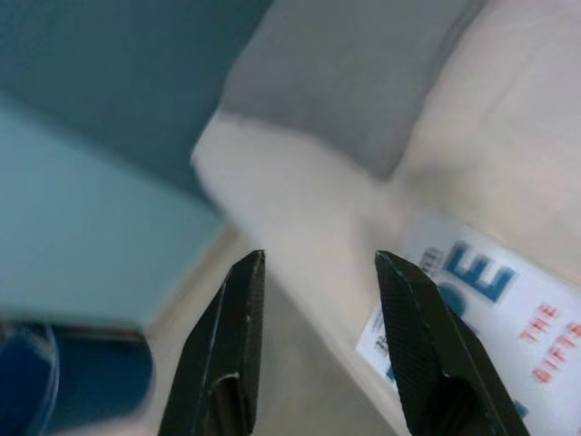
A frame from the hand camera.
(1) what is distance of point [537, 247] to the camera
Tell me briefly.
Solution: The camera sees point [537, 247] at a depth of 28.0cm.
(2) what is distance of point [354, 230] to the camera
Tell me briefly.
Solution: The camera sees point [354, 230] at a depth of 35.3cm.
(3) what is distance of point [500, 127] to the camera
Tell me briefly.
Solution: The camera sees point [500, 127] at a depth of 33.7cm.
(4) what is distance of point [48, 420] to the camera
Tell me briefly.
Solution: The camera sees point [48, 420] at a depth of 85.0cm.
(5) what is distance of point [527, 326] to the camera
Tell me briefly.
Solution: The camera sees point [527, 326] at a depth of 25.6cm.
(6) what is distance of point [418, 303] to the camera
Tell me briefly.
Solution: The camera sees point [418, 303] at a depth of 8.2cm.
